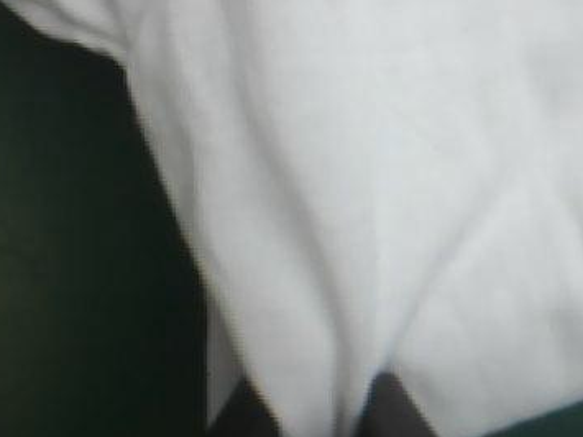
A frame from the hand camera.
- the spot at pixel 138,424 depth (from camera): 16.4 cm
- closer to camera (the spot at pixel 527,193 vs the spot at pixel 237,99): the spot at pixel 237,99
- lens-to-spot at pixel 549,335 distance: 14.1 cm
